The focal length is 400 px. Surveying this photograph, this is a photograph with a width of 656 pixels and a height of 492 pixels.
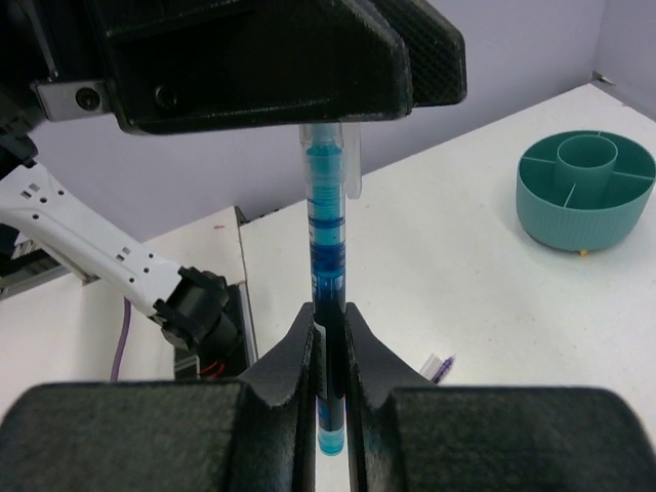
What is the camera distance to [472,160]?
0.690 m

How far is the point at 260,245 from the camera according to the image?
702 millimetres

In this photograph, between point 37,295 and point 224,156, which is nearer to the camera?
point 224,156

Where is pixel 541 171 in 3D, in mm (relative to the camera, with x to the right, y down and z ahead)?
(270, -106, 526)

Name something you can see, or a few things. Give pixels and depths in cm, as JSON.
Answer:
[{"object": "purple-tipped pen", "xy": [443, 368], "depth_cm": 47.6}]

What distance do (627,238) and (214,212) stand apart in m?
0.668

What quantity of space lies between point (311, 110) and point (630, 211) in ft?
1.654

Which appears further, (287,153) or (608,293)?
(287,153)

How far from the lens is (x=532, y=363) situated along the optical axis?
45.4cm

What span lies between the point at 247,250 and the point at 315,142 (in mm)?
627

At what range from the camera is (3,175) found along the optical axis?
38.0 centimetres

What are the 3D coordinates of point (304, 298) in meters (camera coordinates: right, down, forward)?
(-0.046, 0.069, 0.602)

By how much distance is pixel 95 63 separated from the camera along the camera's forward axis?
0.108 metres

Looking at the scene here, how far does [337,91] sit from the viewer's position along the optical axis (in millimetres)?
75

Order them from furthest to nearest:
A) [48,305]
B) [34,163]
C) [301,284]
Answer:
[48,305] > [301,284] > [34,163]

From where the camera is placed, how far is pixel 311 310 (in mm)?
130

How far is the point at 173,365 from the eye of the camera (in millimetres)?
587

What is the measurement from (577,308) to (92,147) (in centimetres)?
73.0
